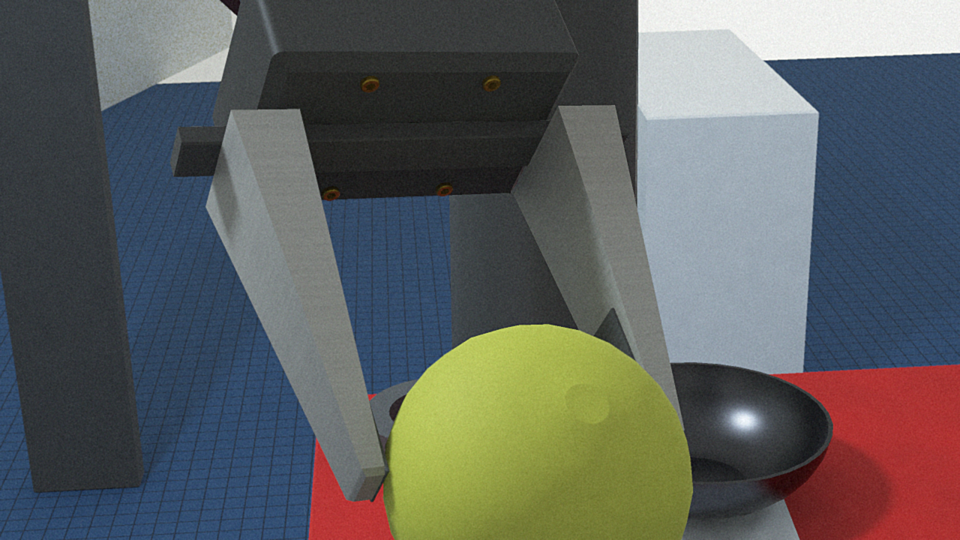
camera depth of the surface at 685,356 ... 276.6 cm
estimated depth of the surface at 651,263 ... 269.4 cm
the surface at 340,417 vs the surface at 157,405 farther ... the surface at 157,405
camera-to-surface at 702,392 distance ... 109.3 cm
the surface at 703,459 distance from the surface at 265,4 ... 74.8 cm
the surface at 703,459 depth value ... 106.1 cm
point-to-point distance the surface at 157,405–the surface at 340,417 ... 272.5 cm
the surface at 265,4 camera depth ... 37.3 cm
